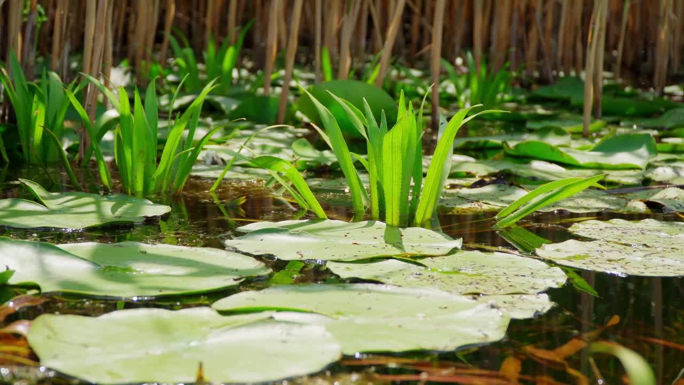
depth at the clump of grass at (393,161):
1.27 meters
the floating lily pad at (180,346) distance from viewpoint:
0.92 meters
width across the clump of grass at (393,161):
0.20 meters
length of the floating lily pad at (180,346):
0.25 meters
